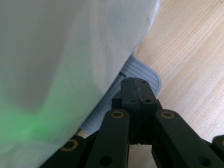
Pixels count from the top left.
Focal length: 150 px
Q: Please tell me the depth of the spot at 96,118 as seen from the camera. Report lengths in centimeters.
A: 11cm
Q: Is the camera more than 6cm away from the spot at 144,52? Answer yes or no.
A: Yes
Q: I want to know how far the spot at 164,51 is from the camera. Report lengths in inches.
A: 5in
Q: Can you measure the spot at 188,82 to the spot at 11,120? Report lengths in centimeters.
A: 12cm
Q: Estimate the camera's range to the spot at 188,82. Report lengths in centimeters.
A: 12cm
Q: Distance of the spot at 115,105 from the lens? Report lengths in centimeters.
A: 9cm
